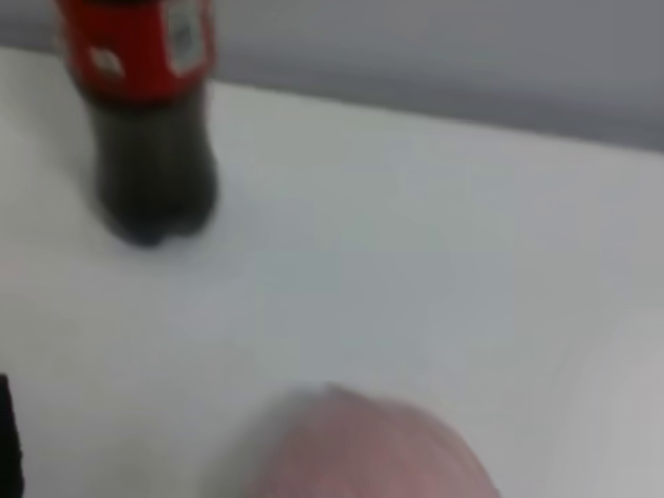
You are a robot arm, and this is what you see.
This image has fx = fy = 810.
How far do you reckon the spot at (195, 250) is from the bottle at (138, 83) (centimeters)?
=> It's about 12.1 centimeters.
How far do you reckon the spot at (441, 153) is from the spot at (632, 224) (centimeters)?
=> It's about 11.5 centimeters.
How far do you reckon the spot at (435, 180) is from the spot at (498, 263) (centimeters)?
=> It's about 6.3 centimeters.
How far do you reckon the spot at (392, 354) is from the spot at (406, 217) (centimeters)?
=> It's about 8.4 centimeters.
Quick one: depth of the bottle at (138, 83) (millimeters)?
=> It's about 321 millimeters away.
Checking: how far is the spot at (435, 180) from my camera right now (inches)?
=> Roughly 18.3 inches.
